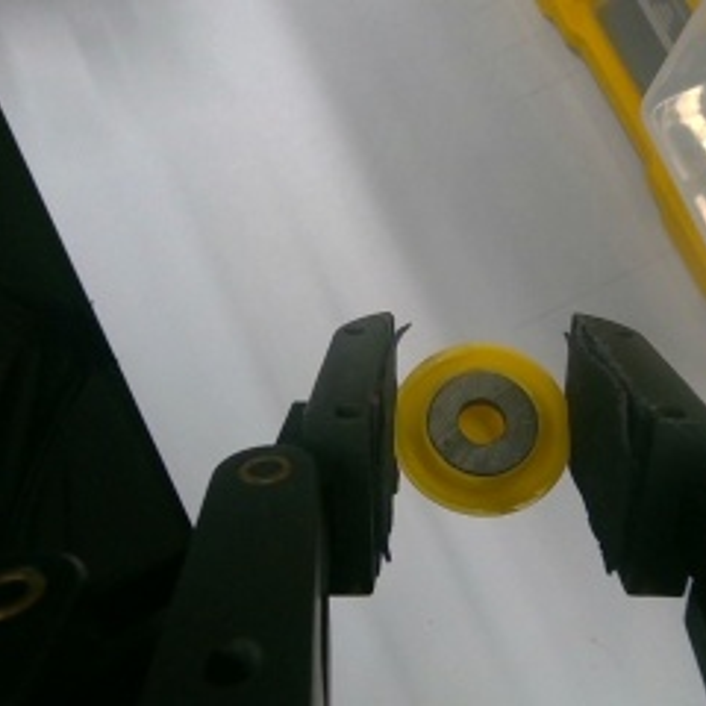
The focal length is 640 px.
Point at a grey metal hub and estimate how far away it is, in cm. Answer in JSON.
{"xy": [478, 389], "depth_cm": 9.4}
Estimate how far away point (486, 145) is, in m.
0.374
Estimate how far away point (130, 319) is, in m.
0.365
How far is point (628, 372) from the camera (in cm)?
8.6
